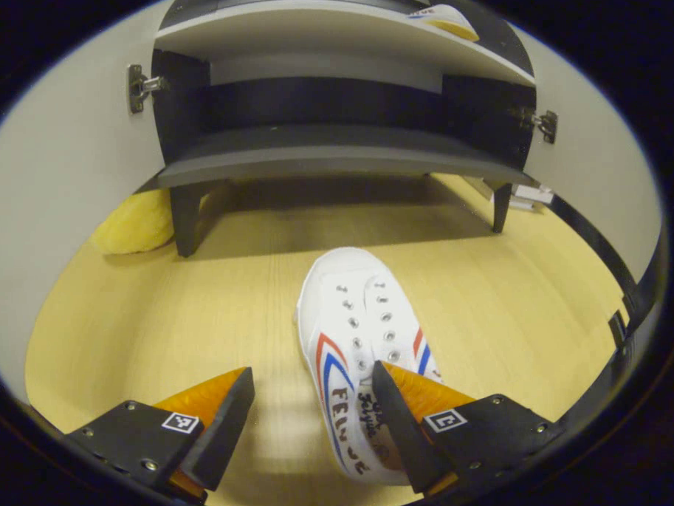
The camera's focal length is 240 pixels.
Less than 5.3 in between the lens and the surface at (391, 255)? nope
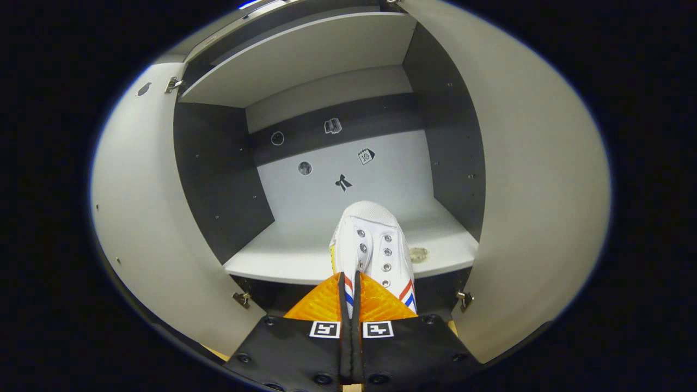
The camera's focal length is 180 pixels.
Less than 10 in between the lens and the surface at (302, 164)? nope
